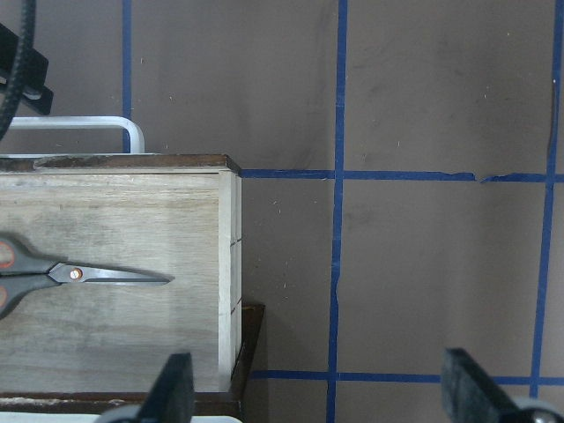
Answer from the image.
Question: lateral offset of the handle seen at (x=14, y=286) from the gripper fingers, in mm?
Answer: left 246

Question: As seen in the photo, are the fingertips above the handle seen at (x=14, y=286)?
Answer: no

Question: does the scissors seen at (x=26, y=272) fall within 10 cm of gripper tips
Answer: no

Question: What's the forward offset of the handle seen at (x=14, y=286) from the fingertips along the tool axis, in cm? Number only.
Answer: 18.6

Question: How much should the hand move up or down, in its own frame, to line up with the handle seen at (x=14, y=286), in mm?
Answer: down 26

